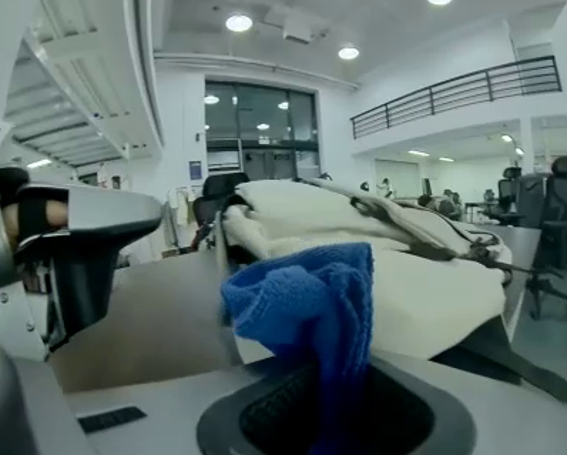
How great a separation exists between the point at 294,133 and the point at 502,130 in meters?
5.673

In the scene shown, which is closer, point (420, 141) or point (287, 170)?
point (420, 141)

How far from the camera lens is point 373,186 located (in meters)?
7.131

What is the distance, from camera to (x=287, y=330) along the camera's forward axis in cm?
9.4

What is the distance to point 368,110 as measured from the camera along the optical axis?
19.584 feet

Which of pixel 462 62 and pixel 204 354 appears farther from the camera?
pixel 462 62

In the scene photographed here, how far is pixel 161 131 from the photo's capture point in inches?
164.79

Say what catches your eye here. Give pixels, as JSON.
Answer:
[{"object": "cloth", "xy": [307, 291]}]

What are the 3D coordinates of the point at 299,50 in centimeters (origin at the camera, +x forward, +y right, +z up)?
(519.6, 18.4, 497.3)

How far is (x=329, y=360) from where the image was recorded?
8.5 cm

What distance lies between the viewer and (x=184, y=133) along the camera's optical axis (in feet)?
16.596

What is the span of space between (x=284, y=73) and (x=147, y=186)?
15.551 ft

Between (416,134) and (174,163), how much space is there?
6.057m

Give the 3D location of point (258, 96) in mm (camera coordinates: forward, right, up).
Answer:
(5950, -873, 3812)

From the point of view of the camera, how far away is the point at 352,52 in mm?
4691

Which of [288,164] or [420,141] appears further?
[288,164]

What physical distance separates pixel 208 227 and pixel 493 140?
679.3 cm

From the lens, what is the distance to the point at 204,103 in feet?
16.988
